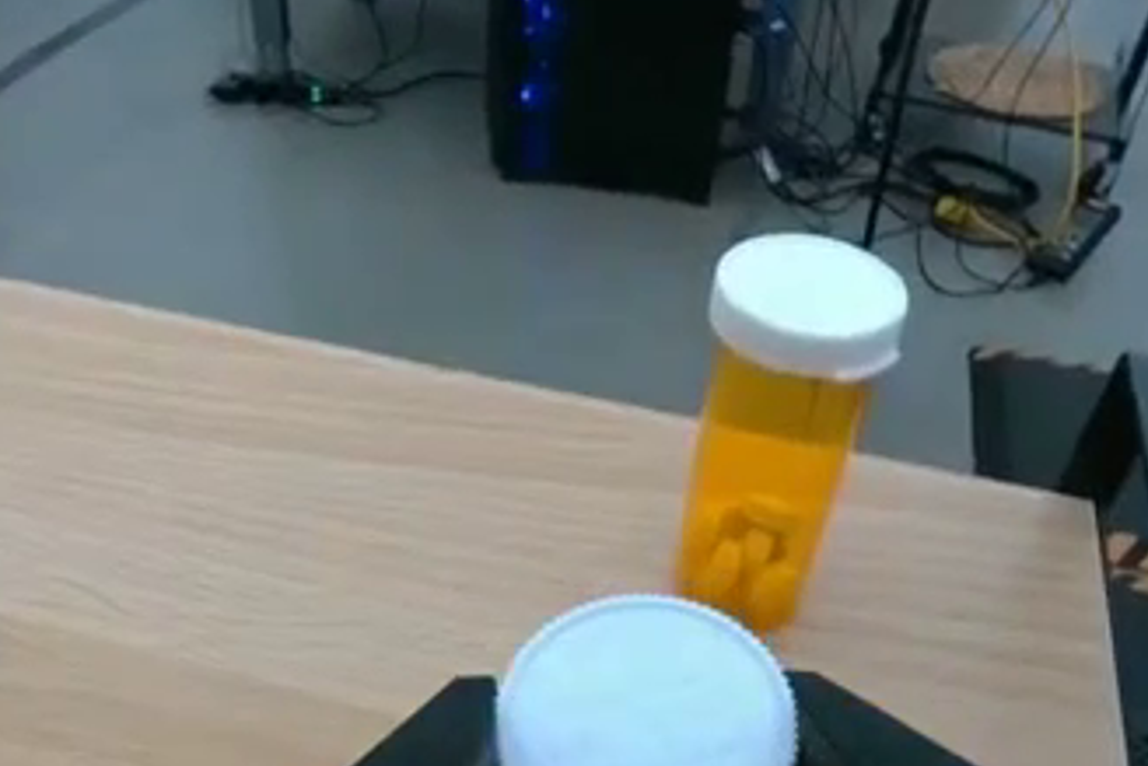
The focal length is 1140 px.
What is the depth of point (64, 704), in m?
0.171
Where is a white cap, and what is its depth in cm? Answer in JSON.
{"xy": [642, 690], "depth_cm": 9.6}
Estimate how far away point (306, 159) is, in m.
2.407
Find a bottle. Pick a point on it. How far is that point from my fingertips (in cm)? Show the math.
Where the fingertips would meet: pixel (629, 716), depth: about 10.9 cm
Bottle: pixel (806, 302), depth: about 15.3 cm
Forward = object depth - fingertip depth = 15.3 - 10.9 = 4.4 cm
Right of the fingertips: about 2.8 cm
Down from the fingertips: about -4.8 cm
Straight-line distance = sqrt(forward^2 + right^2 + down^2) = sqrt(4.4^2 + 2.8^2 + (-4.8)^2) = 7.1 cm
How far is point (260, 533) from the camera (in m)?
0.199
